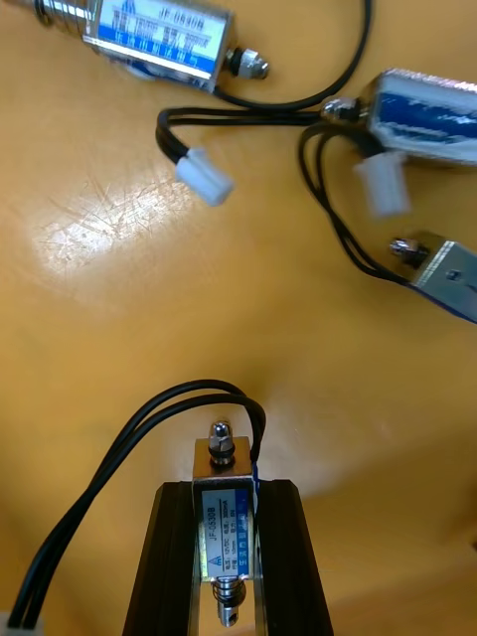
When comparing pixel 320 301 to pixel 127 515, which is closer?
pixel 320 301

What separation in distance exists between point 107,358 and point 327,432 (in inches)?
2.86

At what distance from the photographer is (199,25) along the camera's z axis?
0.080 metres

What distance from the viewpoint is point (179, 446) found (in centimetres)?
12.7

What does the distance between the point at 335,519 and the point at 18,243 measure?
13.5 cm

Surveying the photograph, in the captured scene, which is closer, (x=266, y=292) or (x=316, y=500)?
(x=266, y=292)

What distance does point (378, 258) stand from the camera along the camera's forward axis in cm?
10.7

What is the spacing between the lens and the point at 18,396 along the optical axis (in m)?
0.124

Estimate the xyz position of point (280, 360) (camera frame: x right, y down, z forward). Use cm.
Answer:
(1.6, 1.6, 11.7)

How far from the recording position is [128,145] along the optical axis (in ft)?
0.334

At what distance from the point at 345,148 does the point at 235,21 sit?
0.039m

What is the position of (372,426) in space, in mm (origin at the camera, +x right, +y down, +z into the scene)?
(45, 37, 122)

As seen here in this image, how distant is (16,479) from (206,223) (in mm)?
109

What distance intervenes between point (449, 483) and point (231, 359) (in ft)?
0.276

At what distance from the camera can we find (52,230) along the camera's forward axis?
4.29 inches

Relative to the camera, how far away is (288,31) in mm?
93

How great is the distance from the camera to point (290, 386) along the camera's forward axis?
120 mm

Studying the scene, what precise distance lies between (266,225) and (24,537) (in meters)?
0.138

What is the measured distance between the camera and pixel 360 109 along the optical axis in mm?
87

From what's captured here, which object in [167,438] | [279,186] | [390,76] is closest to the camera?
[390,76]

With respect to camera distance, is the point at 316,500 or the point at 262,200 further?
the point at 316,500

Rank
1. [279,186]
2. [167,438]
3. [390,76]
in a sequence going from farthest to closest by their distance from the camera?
[167,438], [279,186], [390,76]

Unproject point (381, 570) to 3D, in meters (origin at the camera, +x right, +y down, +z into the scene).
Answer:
(0.055, 0.094, 0.139)
